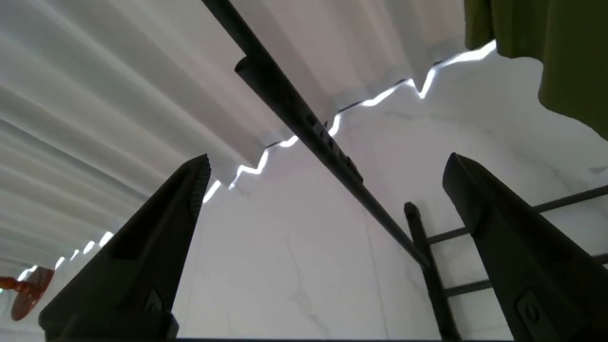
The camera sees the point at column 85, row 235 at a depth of 1.78 m.
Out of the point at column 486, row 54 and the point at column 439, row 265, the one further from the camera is the point at column 486, row 54.
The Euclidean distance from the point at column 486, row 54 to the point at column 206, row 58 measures 0.99 m.
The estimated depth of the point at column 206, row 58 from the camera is 1.10 m.
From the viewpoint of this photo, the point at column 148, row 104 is 1.17 m away.
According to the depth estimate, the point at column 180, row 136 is 1.29 m from the camera.
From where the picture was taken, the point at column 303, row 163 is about 1.29 m away.
